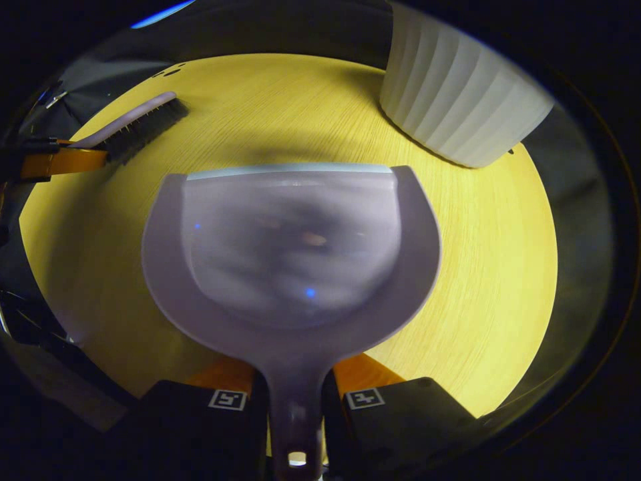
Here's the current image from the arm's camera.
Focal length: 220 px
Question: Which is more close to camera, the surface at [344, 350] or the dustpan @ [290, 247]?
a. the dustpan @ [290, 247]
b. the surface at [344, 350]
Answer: b

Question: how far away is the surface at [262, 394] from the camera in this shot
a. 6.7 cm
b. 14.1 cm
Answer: a

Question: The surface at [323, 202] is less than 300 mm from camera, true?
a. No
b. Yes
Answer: b

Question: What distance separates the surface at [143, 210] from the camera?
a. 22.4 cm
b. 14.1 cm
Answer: b

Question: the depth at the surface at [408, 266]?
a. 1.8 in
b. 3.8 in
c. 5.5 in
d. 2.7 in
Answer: c

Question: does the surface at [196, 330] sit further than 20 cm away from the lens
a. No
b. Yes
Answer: a

